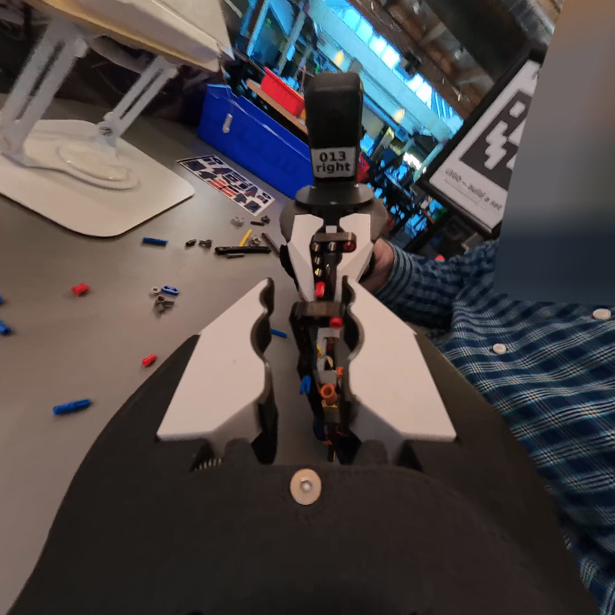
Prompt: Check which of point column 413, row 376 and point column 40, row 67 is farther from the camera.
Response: point column 40, row 67

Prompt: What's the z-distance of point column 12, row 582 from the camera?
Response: 109 millimetres

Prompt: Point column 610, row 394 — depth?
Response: 185 millimetres

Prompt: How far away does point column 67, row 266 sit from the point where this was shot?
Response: 214 millimetres

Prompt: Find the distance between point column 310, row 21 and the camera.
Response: 4997 millimetres

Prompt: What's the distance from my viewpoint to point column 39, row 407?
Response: 149 millimetres

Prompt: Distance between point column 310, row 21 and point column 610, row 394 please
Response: 7384 millimetres

